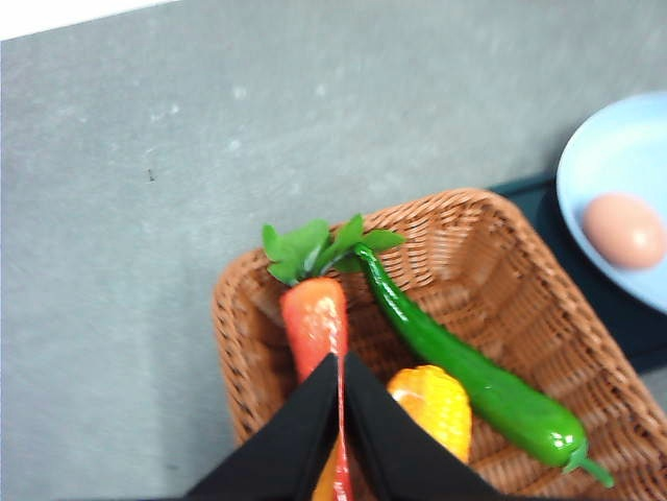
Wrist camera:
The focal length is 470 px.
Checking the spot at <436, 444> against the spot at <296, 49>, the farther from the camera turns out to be the spot at <296, 49>.
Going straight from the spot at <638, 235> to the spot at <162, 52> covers 501 mm.
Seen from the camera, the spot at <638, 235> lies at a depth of 329 mm.
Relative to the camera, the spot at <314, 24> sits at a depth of 541 mm.
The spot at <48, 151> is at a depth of 452 mm.
